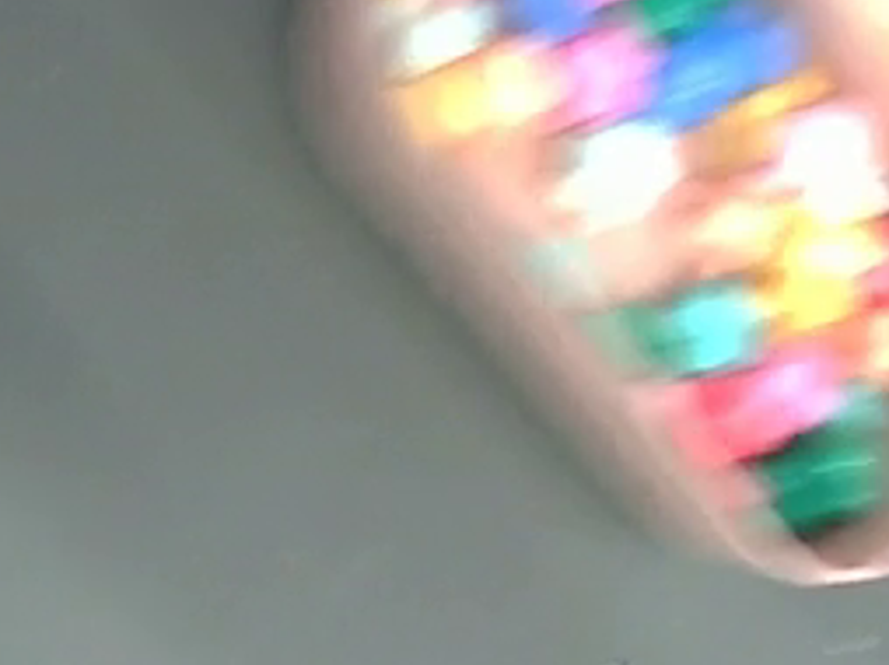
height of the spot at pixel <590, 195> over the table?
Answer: 1.5 centimeters
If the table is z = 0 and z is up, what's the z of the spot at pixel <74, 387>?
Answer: 0.0 centimeters
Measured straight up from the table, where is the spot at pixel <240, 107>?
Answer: 0.0 centimeters
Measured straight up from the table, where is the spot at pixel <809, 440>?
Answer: 2.1 centimeters
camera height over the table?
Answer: 28.3 centimeters
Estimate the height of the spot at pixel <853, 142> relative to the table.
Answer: 2.0 centimeters
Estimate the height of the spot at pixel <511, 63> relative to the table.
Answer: 1.6 centimeters
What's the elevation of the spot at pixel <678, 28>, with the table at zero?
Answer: 2.0 centimeters
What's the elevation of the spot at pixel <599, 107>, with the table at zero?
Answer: 1.7 centimeters
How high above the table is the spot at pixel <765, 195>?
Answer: 1.7 centimeters
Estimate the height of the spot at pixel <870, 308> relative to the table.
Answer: 1.6 centimeters
